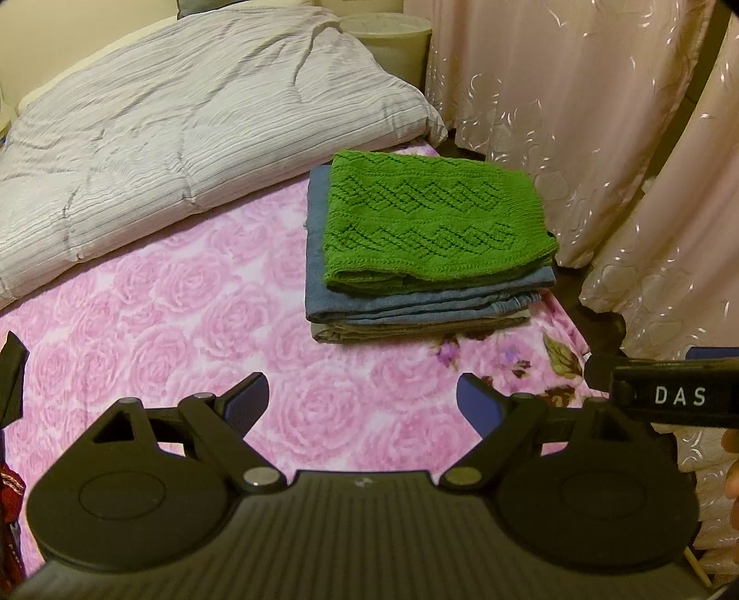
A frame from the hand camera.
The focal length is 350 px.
<question>If I'm looking through this camera, how far away is the spot at pixel 427,270?</question>
<answer>The spot at pixel 427,270 sits about 38.2 cm away.</answer>
<question>For this image, determine the depth of the spot at pixel 343,550.</question>
<answer>That's 4.2 cm.</answer>
<question>Estimate the distance between the camera and the spot at pixel 536,102.</question>
<answer>About 93.1 cm from the camera.</answer>
